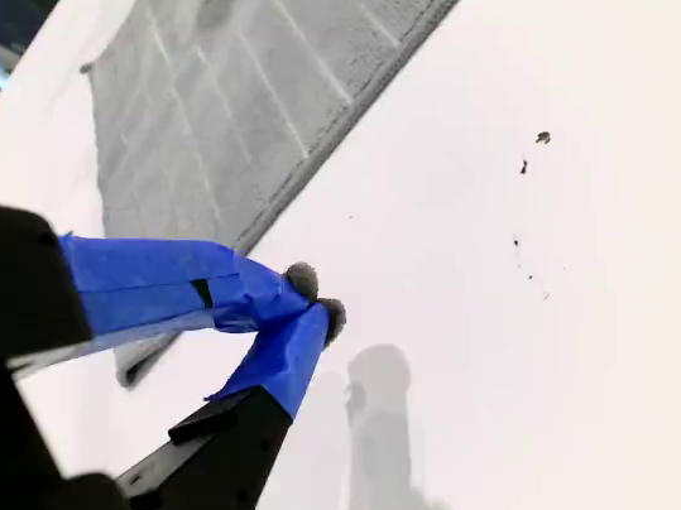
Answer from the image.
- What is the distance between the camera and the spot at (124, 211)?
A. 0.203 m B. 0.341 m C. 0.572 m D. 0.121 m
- B
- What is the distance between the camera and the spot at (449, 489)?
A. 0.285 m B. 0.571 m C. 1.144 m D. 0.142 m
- D
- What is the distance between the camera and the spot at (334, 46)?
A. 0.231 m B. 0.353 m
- A
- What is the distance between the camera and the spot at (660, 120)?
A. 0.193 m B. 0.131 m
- B
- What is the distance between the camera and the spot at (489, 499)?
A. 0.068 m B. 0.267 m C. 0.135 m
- C
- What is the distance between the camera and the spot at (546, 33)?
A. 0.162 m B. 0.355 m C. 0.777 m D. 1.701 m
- A
